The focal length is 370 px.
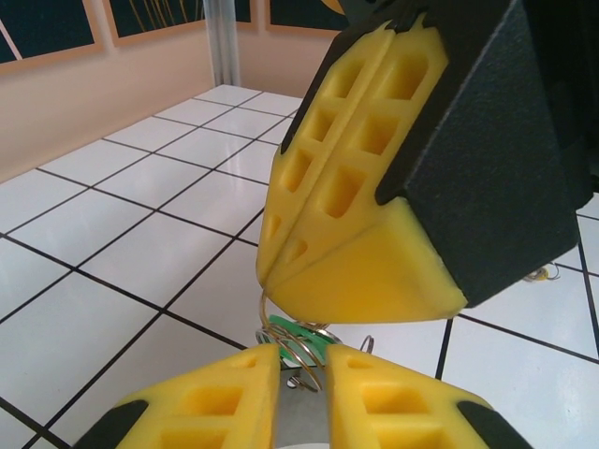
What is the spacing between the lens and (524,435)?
0.703 feet

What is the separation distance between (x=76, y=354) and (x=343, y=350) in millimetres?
241

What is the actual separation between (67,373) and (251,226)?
192 mm

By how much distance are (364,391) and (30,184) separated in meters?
0.487

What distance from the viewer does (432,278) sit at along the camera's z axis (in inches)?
2.64

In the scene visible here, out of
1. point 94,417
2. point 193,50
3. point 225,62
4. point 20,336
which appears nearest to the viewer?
point 94,417

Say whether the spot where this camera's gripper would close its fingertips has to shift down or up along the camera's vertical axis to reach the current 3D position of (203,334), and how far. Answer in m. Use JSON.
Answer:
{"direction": "down", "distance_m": 0.044}

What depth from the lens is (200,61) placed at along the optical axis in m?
0.721

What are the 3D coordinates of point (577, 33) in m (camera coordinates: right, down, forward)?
(0.047, -0.033, 0.062)

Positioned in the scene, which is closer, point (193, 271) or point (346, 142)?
point (346, 142)

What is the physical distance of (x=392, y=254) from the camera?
0.064 m

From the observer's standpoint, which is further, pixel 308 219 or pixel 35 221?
pixel 35 221

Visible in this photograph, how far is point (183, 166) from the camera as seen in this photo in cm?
46.7

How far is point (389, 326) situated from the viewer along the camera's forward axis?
0.275 metres

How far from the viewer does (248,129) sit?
1.844 feet

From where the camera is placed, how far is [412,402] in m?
0.070

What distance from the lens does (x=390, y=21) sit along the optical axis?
83mm

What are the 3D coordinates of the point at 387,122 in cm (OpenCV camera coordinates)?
(1.7, -2.0, 6.9)

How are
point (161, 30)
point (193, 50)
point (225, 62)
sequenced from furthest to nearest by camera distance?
point (225, 62), point (193, 50), point (161, 30)

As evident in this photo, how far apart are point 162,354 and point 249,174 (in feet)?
0.828

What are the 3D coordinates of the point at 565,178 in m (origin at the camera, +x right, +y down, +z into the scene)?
(0.052, -0.009, 0.072)

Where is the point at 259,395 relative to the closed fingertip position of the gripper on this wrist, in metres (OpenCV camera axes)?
(-0.008, -0.004, -0.027)

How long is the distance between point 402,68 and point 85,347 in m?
0.276

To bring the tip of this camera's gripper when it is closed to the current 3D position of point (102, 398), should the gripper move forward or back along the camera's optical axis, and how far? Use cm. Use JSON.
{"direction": "forward", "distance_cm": 13.4}

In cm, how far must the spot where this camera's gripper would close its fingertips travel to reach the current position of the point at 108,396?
19.5

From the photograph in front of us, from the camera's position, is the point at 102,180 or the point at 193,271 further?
the point at 102,180

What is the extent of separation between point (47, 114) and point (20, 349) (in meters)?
0.358
